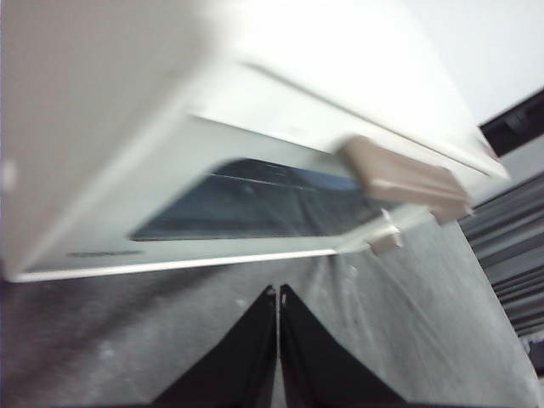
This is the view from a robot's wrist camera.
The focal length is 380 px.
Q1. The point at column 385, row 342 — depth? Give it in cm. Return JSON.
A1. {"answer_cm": 46.7}

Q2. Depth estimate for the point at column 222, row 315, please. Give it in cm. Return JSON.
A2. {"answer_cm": 31.2}

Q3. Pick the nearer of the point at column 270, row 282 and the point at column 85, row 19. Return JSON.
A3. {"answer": "point at column 85, row 19"}

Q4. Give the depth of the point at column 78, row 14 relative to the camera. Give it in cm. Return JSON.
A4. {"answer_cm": 14.7}

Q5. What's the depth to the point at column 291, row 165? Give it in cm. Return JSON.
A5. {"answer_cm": 17.9}

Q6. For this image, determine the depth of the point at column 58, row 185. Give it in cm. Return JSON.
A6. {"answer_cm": 15.0}

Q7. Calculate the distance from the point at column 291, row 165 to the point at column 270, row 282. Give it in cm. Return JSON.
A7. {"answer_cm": 21.6}

